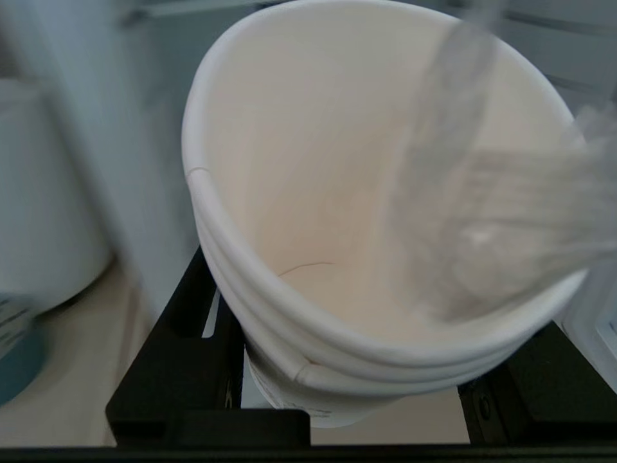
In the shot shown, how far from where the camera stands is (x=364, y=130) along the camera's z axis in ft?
0.474

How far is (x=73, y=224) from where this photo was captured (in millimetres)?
487

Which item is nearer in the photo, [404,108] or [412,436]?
[404,108]

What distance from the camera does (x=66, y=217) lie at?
47.6 cm

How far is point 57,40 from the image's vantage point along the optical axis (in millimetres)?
163

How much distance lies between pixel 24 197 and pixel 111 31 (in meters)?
0.328

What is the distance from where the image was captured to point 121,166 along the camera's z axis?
204mm

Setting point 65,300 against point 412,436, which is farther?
point 65,300

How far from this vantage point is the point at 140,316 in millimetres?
458

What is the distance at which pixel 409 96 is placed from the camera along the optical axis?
0.136 m

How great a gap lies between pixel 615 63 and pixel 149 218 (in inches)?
12.53

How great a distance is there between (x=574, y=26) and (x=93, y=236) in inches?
21.14

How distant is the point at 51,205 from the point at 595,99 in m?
0.520

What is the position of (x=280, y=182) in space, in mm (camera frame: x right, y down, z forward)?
(-10, -17, 146)

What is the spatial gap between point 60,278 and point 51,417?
16.1 centimetres

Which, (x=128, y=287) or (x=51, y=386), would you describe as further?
(x=128, y=287)

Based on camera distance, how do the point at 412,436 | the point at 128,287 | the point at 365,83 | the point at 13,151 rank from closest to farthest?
the point at 365,83, the point at 412,436, the point at 13,151, the point at 128,287

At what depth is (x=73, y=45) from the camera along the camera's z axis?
169 millimetres

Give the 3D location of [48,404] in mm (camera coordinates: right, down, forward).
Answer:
(-257, 171, 405)

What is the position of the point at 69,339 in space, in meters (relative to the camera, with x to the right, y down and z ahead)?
(-0.272, 0.122, 0.468)

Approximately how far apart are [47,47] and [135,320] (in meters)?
0.348

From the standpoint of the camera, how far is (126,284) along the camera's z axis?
0.505 meters

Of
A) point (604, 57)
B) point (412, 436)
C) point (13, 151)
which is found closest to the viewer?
point (604, 57)
